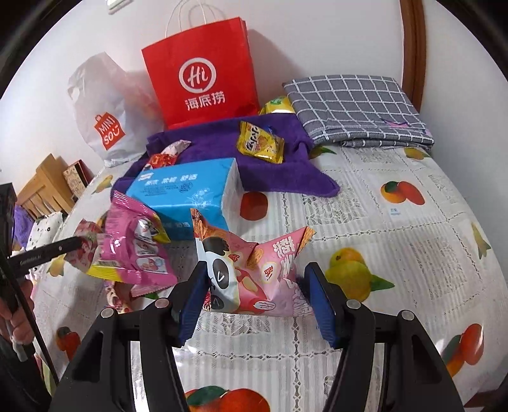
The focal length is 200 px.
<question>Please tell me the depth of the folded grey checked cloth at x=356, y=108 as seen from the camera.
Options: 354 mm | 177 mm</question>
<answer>354 mm</answer>
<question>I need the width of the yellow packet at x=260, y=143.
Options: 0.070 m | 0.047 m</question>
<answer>0.047 m</answer>
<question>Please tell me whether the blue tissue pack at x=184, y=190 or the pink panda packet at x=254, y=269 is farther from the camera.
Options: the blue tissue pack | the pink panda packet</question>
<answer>the blue tissue pack</answer>
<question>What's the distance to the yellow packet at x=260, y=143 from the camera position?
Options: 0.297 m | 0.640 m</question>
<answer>0.297 m</answer>
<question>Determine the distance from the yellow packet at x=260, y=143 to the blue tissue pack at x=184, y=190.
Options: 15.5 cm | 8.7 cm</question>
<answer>15.5 cm</answer>
